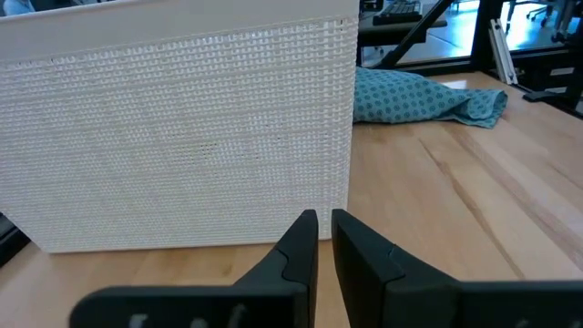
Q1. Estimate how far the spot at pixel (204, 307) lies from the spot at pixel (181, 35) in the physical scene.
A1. 168 millimeters

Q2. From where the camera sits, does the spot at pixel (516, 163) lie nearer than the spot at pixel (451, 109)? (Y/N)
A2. Y

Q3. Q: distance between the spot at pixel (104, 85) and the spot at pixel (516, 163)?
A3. 436 millimeters

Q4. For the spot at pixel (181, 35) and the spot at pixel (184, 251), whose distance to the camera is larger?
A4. the spot at pixel (184, 251)

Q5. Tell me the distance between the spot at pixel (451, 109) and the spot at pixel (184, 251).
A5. 458 millimeters

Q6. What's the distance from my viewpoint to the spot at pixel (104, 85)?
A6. 183 millimeters

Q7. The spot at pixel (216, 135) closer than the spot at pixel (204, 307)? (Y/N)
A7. N

